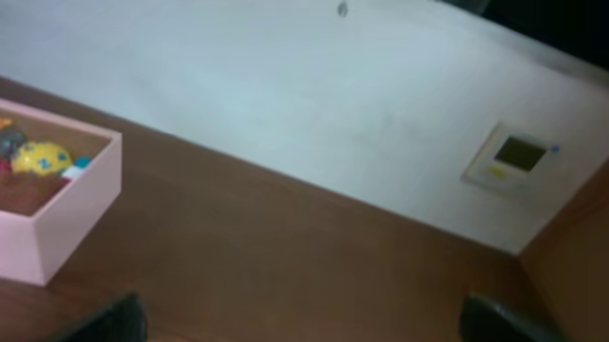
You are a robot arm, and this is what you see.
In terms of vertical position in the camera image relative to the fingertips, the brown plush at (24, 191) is further up.
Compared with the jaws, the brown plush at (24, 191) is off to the left.
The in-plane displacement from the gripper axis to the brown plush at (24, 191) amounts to 0.314 m left and 0.088 m down.
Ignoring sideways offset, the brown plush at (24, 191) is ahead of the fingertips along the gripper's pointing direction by 0.259 m.
